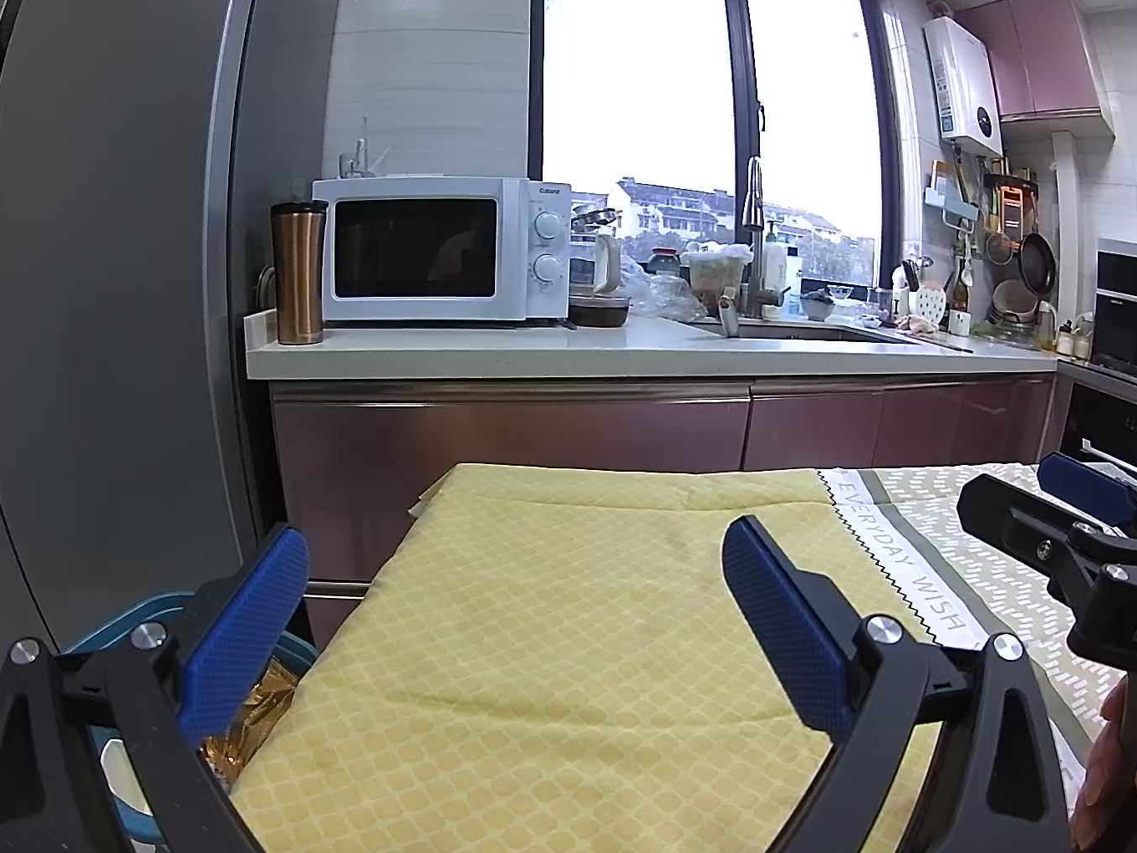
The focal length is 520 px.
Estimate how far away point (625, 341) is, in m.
0.779
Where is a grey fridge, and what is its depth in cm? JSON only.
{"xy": [71, 371], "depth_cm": 51.4}
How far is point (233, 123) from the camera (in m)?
0.552
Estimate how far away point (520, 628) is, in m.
0.270
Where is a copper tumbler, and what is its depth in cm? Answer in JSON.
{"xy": [298, 221], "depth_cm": 64.8}
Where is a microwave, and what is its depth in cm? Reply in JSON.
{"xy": [415, 247], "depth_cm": 84.1}
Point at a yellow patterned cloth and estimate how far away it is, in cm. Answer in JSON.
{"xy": [549, 718], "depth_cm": 20.2}
